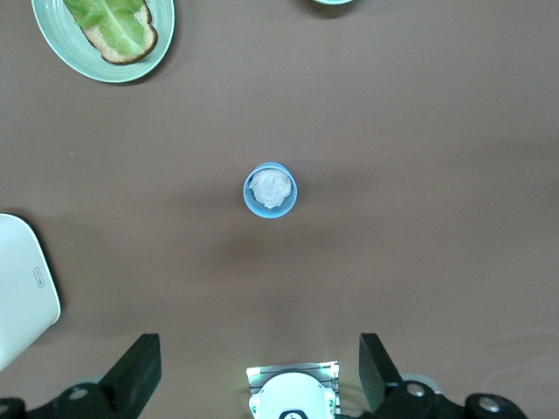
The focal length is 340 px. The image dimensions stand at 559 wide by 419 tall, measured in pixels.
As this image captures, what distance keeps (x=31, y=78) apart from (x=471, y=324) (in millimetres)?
925

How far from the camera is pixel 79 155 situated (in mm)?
571

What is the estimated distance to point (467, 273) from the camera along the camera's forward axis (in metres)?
0.664

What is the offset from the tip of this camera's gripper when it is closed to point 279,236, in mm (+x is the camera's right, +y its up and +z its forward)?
(6, 18, 464)

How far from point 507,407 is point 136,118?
59.2 cm

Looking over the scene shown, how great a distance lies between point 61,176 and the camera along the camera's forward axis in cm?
58.1

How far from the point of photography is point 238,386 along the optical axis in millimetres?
733

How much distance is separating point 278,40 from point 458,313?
2.056 feet

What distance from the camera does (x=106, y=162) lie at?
57.6 cm

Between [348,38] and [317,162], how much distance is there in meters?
0.201

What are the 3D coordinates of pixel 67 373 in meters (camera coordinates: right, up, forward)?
(-0.454, -0.339, 0.710)

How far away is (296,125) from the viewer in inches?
22.35

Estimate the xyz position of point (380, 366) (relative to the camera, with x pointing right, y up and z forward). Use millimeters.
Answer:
(35, -55, 120)

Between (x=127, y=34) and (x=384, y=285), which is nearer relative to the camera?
(x=127, y=34)

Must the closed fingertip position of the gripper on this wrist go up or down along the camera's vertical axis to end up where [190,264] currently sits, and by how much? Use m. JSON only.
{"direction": "down", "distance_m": 0.036}

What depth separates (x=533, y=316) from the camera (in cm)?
70.0

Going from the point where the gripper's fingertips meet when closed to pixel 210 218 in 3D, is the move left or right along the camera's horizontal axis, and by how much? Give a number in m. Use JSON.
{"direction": "left", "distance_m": 0.120}

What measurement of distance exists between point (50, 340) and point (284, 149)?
0.610 metres

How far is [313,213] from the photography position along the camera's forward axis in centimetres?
61.6

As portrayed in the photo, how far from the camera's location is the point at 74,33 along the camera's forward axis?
1.656 ft

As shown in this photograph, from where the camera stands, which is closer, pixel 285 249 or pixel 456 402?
pixel 285 249

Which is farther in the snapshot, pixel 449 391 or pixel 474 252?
pixel 449 391

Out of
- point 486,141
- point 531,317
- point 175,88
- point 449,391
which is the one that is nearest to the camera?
point 175,88

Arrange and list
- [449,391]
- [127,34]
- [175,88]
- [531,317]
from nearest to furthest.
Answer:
1. [127,34]
2. [175,88]
3. [531,317]
4. [449,391]

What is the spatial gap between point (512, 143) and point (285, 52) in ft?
1.388

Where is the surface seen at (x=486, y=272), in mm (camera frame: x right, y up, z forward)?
(404, -118, 665)

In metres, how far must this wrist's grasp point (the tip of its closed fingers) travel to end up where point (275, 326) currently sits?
0.551
